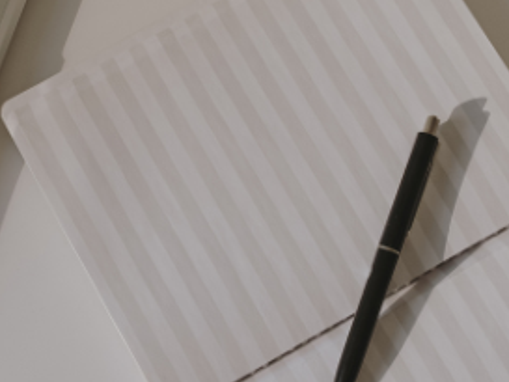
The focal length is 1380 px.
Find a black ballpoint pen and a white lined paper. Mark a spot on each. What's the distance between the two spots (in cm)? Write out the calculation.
Black ballpoint pen: at (383, 263), depth ≈ 59.4 cm
White lined paper: at (278, 151), depth ≈ 61.5 cm
Difference across the image ≈ 6.4 cm
Depth difference = 61.5 - 59.4 = 2.1 cm
Distance = sqrt(difference across the image^2 + depth difference^2) = sqrt(6.4^2 + 2.1^2) = 6.7 cm
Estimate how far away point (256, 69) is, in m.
0.621
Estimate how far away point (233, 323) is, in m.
0.607
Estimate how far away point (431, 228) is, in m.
0.607
